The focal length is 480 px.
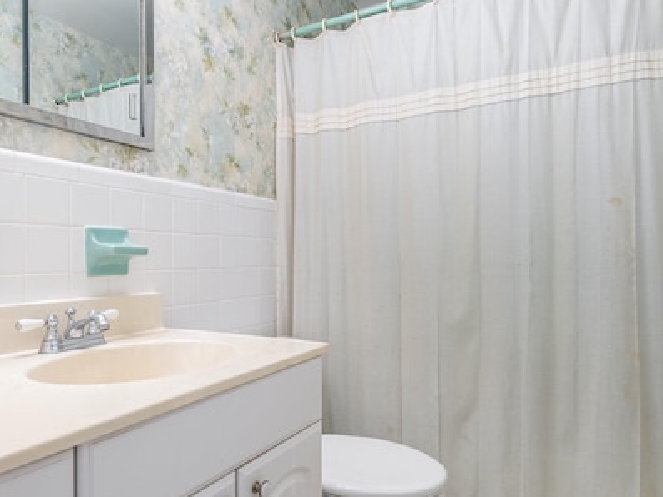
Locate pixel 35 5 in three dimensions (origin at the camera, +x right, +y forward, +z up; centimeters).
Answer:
(-68, 108, 56)

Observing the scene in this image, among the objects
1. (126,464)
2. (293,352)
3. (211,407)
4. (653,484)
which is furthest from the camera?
(653,484)

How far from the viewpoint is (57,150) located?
1113mm

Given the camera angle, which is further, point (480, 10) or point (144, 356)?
point (480, 10)

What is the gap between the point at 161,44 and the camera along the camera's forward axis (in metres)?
1.40

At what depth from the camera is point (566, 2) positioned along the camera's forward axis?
4.96 feet

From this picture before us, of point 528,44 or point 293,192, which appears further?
point 293,192

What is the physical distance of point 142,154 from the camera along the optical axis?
4.36 ft

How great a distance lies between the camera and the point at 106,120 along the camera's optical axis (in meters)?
1.22

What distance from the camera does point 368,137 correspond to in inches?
70.0

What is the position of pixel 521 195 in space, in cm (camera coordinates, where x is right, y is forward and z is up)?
(59, 156, 16)

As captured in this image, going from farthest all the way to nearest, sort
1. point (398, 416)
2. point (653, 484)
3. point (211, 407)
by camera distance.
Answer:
point (398, 416), point (653, 484), point (211, 407)

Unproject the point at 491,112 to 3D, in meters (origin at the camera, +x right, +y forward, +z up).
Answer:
(0.51, 1.60, 0.44)

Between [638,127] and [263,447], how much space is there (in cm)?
134

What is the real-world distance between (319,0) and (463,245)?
4.49ft

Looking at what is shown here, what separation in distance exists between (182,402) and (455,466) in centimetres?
122

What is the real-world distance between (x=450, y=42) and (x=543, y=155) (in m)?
0.49

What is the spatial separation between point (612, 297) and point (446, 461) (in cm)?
73

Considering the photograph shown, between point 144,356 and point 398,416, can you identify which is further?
point 398,416

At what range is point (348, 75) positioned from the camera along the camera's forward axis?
5.99 ft

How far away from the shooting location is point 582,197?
1487 mm

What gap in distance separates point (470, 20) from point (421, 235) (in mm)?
720

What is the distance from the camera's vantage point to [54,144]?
3.63 feet
